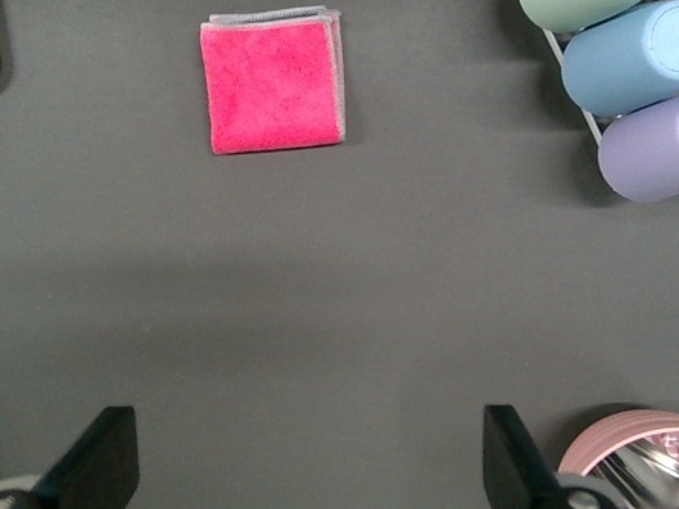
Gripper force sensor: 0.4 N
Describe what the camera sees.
A folded pink cloth lies on a grey surface, with pastel green, blue and purple cups in a rack at the upper right, a pink-rimmed container holding something shiny at the lower right, and two black gripper fingers at the bottom.

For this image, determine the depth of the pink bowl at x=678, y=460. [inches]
22.3 in

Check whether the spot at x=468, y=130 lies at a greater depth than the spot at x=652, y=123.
yes

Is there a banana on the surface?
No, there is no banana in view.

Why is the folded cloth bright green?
The folded cloth is actually bright pink with a grey edge.

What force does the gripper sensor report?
0.4 N

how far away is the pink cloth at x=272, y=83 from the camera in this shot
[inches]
20.4 in

